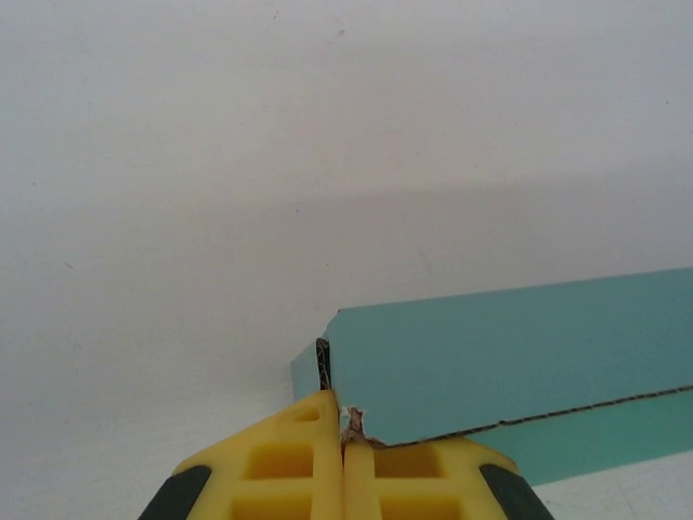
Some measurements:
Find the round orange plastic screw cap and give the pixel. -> not in view
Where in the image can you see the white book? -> no white book in this image
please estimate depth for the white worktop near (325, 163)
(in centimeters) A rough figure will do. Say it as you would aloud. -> twenty-two centimetres
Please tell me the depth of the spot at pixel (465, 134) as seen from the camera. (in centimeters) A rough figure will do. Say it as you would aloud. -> twenty-four centimetres
